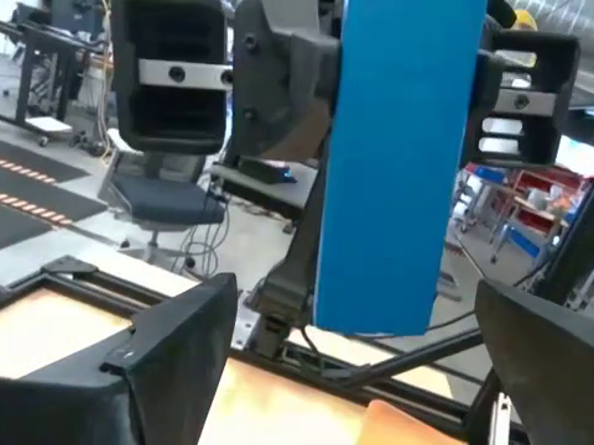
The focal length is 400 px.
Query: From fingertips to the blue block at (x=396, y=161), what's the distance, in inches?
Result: 1.5 in, roughly.
